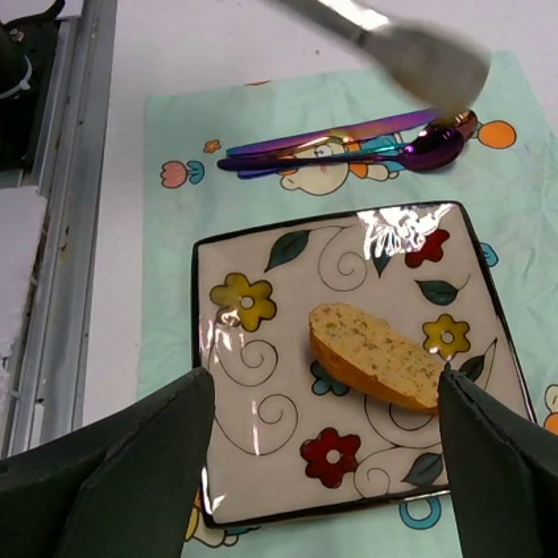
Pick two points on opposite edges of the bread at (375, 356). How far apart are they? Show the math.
Actual span ≈ 4.6 cm
Edges: (360, 390), (389, 326)
Span in pixels = √((389 - 360)² + (390 - 326)²) = 70 px
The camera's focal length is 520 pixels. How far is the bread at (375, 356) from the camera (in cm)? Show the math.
Depth = focal length × actual span / span in pixels = 520 × 4.6 / 70 = 34.2 cm
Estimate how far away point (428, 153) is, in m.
0.427
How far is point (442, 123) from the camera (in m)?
0.434
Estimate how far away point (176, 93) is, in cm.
49.6
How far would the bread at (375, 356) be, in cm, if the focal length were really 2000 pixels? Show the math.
Depth = focal length × actual span / span in pixels = 2000 × 4.6 / 70 = 131.4 cm
